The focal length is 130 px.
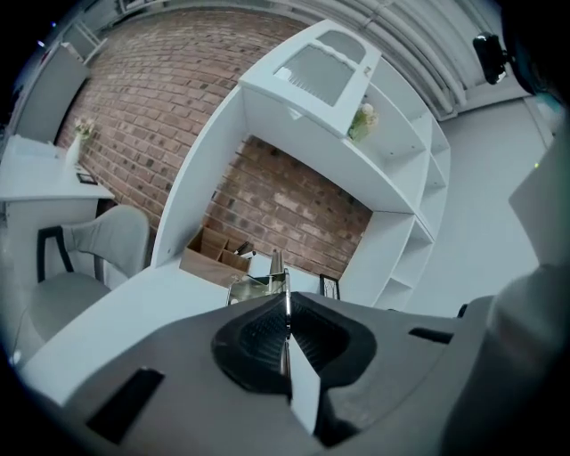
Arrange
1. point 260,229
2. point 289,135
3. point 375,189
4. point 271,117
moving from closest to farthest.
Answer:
point 271,117, point 289,135, point 375,189, point 260,229

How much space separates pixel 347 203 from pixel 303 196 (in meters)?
0.252

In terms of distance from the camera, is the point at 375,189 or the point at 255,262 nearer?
the point at 375,189

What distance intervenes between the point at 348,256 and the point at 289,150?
626 mm

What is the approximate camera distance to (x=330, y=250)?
69.4 centimetres

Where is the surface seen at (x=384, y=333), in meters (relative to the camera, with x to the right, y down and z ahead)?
(0.041, 0.045, 0.040)

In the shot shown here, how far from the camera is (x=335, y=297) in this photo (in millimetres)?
568

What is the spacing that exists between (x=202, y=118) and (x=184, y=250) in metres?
0.610

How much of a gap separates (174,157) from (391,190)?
89.9 cm

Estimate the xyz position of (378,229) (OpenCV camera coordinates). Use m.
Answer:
(0.424, 0.013, 0.543)

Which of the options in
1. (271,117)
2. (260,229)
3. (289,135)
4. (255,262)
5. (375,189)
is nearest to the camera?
(271,117)

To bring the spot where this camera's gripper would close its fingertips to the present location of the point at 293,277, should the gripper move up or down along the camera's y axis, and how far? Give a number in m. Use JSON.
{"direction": "down", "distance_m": 0.176}

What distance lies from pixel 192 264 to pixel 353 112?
608mm

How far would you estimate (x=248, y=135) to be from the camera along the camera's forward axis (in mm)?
532

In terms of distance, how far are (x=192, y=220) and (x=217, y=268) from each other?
0.193 meters

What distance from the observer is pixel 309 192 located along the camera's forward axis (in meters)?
0.624

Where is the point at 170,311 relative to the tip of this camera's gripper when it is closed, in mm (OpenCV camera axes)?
(-242, 119, 86)

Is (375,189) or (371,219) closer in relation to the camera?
(375,189)

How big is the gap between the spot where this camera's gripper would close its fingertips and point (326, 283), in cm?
55.9

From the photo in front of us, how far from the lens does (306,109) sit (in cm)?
25.5

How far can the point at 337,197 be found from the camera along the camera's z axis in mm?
655

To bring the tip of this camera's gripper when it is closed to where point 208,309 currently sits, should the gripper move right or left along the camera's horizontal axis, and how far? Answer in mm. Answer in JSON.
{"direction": "left", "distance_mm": 188}

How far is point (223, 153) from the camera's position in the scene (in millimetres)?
378

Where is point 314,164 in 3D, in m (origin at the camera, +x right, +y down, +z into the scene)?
(0.115, -0.246, 0.499)

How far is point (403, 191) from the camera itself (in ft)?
1.532

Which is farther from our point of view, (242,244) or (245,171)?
(245,171)

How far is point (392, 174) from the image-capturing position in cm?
55.3
